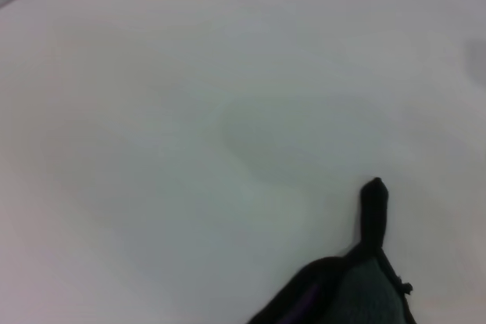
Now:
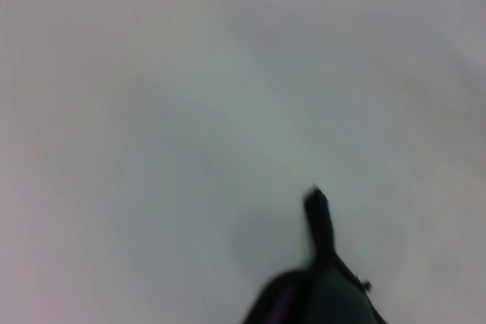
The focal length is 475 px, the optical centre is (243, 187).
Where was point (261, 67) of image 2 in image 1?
[133, 273]
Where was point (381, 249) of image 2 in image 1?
out of view
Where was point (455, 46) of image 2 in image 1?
[405, 82]
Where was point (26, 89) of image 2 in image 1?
out of view
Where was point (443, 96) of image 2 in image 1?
[408, 192]
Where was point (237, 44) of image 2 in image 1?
[88, 240]
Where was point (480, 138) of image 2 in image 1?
[475, 251]
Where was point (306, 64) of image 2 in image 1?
[202, 228]
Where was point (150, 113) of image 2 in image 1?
out of view
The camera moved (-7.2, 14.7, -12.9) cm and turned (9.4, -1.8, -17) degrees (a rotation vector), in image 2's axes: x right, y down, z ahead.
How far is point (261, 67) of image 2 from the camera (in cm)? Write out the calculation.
Match in image 1: (133, 273)
Lens distortion: small
With the camera's turn undone = (133, 273) rotated by (-9.4, 1.8, 17) degrees = (112, 319)
Shift in y = 319 - 67 = 252 px
Pixels from centre = 319 - 187 = 132 px
Depth = (focal length × move down - pixels from centre × move ahead) / shift = (475 × 14.7 - 132 × (-12.9)) / 252 = (6982.5 - (-1702.8)) / 252 = 8685.3 / 252 = 34.5 cm
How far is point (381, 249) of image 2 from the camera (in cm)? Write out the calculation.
Match in image 1: out of view, so can't triangulate
Depth ≈ 27.8 cm
